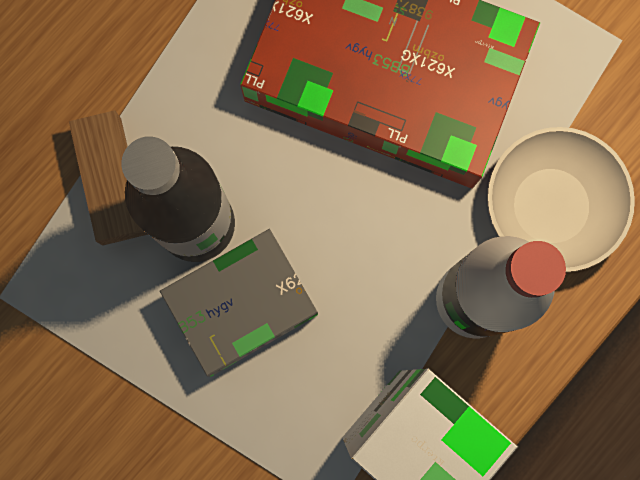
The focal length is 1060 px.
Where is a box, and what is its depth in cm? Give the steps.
Location: (238, 303)
Edge pixels: (183, 334), (293, 271)
Size in the image = √((293 - 183)² + (334 - 271)²) = 127 px
Physical size ≈ 9.2 cm
Distance = focal length × physical size / size in the image = 1060 × 9.2 / 127 = 76.8 cm
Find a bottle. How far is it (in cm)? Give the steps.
Location: (177, 199)
Edge pixels: (144, 229), (208, 165)
Size in the image = √((208 - 144)² + (229 - 165)²) = 91 px
Physical size ≈ 5.7 cm
Distance = focal length × physical size / size in the image = 1060 × 5.7 / 91 = 66.4 cm
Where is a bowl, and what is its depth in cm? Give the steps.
Location: (563, 194)
Edge pixels: (498, 160), (628, 229)
Size in the image = √((628 - 498)² + (229 - 160)²) = 147 px
Physical size ≈ 10.8 cm
Distance = focal length × physical size / size in the image = 1060 × 10.8 / 147 = 77.9 cm
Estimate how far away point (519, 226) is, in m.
0.807
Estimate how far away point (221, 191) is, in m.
0.699
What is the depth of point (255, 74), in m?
0.776
